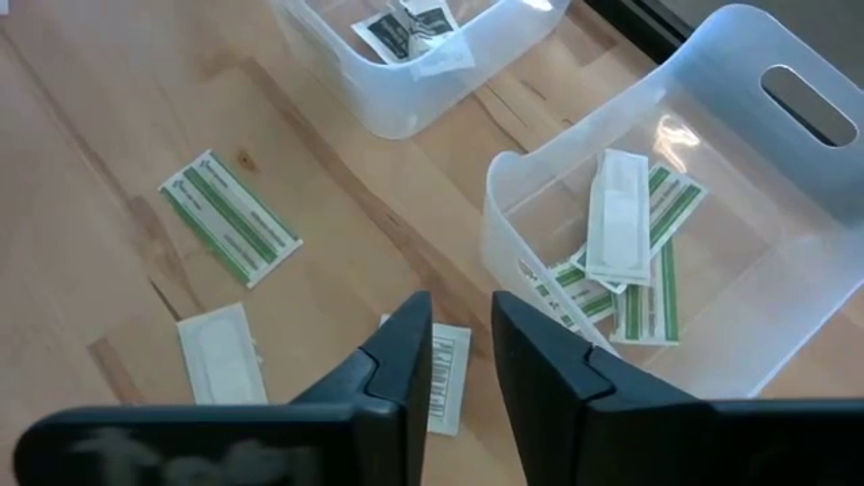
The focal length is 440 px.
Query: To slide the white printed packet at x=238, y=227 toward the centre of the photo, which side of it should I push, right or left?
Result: Left
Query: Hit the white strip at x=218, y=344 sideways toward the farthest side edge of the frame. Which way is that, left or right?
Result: Right
